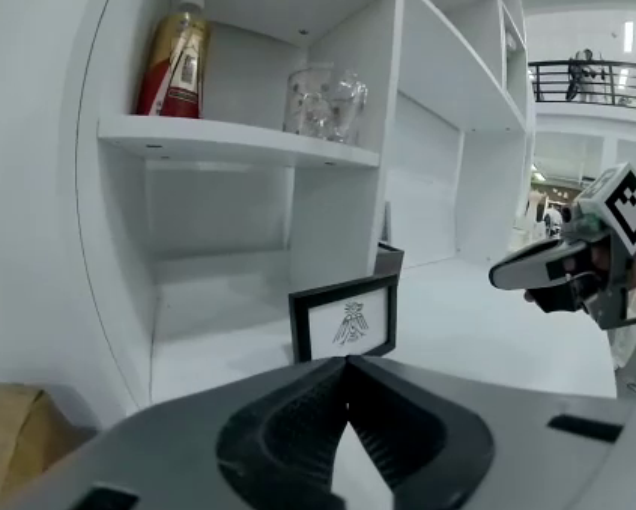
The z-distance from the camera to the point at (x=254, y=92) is 13.6in.
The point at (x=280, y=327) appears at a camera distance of 13.0in.
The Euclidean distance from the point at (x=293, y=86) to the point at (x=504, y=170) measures 31.6in.
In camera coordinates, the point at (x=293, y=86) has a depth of 8.3in.
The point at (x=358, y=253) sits 11.2in from the camera.
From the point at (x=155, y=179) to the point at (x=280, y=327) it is 12.3in.
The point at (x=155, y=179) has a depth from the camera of 12.8in.
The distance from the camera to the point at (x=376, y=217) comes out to 10.2in.
